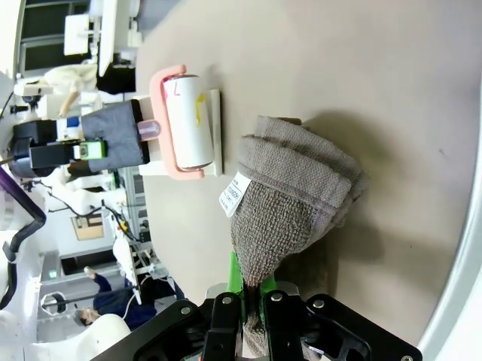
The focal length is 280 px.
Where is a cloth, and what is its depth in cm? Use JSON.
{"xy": [305, 186], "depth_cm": 11.8}
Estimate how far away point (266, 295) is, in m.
0.100
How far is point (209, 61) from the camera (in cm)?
32.9
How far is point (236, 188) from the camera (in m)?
0.135
